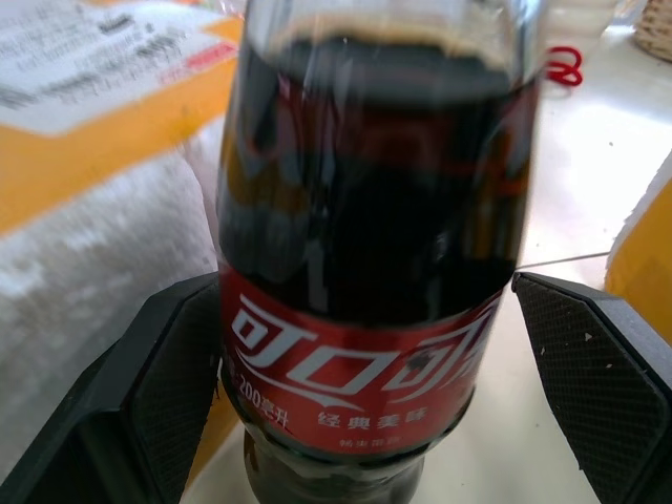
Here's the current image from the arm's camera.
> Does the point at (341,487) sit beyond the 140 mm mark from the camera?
no
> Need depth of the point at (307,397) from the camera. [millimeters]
62 mm
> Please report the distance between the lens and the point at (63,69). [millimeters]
113 mm
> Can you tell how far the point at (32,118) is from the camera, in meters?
0.09 m
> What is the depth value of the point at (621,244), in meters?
0.18 m
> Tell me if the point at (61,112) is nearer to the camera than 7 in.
yes
